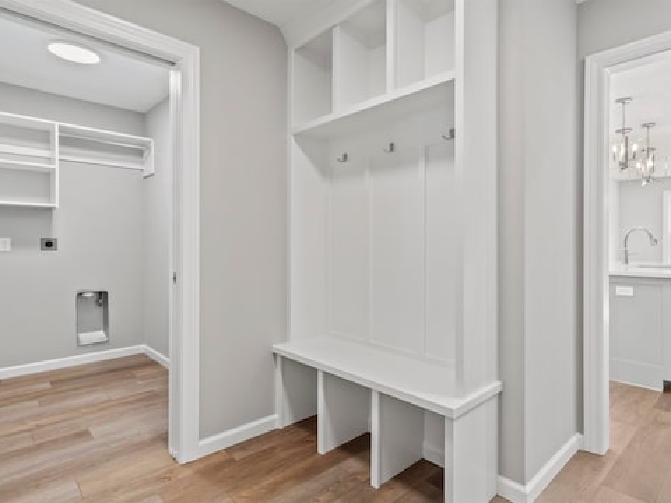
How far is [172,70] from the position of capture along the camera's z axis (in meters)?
2.17

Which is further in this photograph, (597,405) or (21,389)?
(21,389)

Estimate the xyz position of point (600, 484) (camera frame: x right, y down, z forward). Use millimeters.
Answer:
(1309, 1148, 1878)

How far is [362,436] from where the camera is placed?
7.94ft

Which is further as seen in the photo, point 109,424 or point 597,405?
point 109,424

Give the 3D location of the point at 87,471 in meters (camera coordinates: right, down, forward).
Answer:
(-1.30, 1.16, 2.12)

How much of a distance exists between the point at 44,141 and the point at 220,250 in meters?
2.69

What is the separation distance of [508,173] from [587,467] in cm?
161

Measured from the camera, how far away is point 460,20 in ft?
5.32

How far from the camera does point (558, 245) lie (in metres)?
2.01

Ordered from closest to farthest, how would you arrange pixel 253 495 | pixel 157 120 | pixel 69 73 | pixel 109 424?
pixel 253 495
pixel 109 424
pixel 69 73
pixel 157 120

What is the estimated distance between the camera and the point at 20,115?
11.8ft

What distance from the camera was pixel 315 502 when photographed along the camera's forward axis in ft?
5.94

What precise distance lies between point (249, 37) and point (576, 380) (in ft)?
9.12

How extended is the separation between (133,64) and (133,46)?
4.60 ft

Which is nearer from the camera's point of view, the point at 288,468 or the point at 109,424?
the point at 288,468

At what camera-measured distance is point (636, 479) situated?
1905 mm

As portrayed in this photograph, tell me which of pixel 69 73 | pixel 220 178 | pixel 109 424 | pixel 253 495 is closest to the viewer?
pixel 253 495

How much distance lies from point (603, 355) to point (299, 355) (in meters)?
1.73

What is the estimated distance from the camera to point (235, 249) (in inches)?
92.0

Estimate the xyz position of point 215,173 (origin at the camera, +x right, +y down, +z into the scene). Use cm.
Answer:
(-67, -44, 225)

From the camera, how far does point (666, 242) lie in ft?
25.1

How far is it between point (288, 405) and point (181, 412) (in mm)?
681
